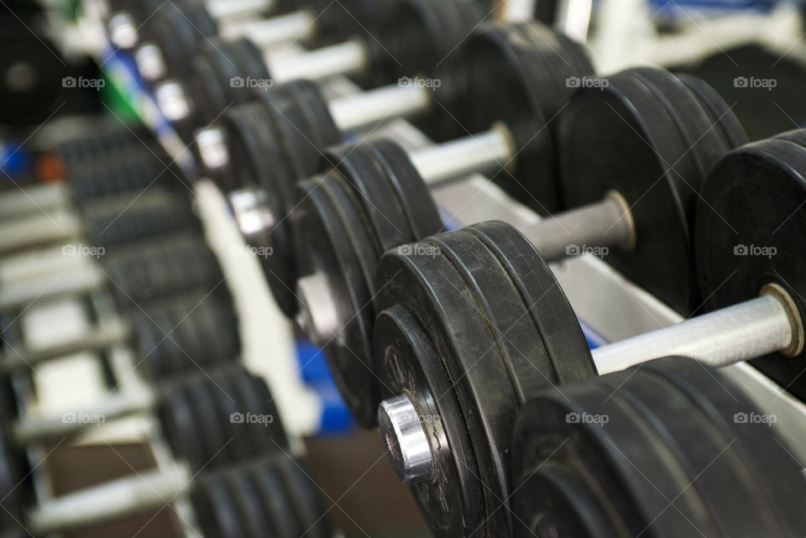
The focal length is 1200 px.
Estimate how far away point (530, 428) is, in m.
0.58
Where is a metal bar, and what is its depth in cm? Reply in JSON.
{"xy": [712, 336], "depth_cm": 67.7}
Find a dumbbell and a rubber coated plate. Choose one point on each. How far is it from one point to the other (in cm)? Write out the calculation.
Dumbbell: at (408, 206), depth: about 74.8 cm
Rubber coated plate: at (347, 282), depth: about 74.5 cm
Difference in the image plane: about 6.1 cm
Depth difference = 74.8 - 74.5 = 0.3 cm
Straight-line distance = sqrt(difference in the image plane^2 + depth difference^2) = sqrt(6.1^2 + 0.3^2) = 6.1 cm
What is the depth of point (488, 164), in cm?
89.4
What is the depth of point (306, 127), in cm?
86.0
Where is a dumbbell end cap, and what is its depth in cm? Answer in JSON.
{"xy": [405, 440], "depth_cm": 63.9}
